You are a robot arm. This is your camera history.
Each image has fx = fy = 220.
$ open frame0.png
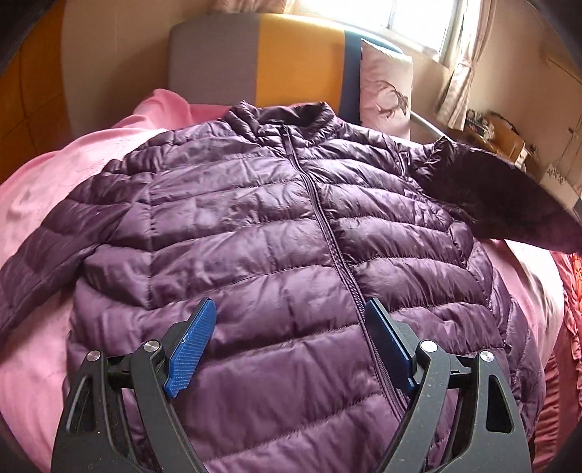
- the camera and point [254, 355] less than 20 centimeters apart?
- Yes.
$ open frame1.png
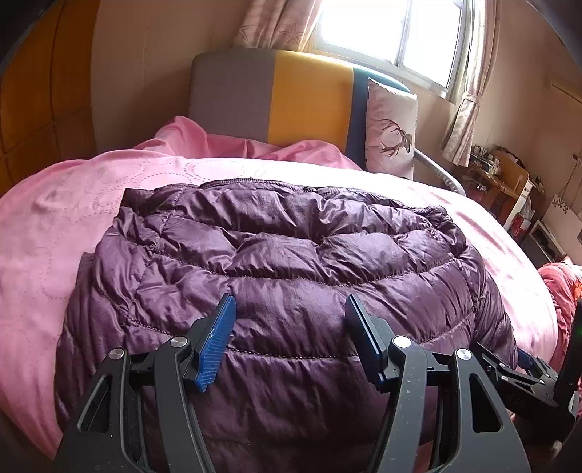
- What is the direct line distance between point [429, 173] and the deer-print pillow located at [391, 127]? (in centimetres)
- It's about 48.4 centimeters.
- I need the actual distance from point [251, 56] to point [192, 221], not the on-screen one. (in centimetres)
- ~100.0 centimeters
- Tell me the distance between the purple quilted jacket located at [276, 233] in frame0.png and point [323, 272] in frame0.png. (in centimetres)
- About 4.9 centimeters, straight-line.
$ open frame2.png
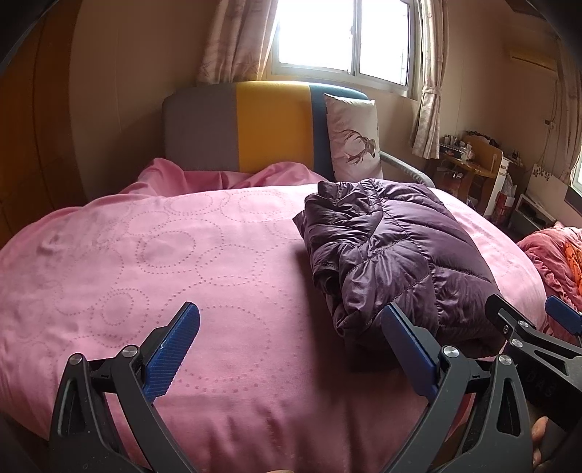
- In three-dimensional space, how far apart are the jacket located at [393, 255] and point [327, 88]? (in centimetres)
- ~118.1 centimeters
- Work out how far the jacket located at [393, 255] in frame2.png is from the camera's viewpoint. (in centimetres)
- The depth is 18.6 centimeters.
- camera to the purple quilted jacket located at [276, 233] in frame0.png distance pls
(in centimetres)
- It's roughly 17.9 centimeters from the lens.
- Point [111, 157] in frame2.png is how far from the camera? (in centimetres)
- Roughly 104.7 centimeters.
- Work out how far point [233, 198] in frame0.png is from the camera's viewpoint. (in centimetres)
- The depth is 20.1 centimeters.
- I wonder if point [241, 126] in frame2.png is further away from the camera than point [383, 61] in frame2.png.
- No.
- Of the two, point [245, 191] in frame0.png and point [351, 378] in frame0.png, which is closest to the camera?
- Closer: point [351, 378] in frame0.png
